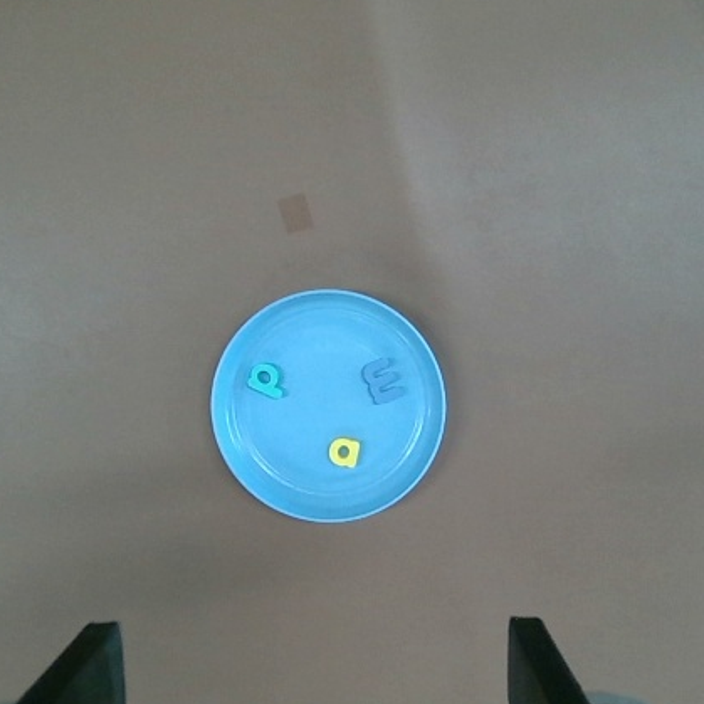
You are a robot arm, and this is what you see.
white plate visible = 0
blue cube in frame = 0
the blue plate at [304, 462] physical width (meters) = 0.199
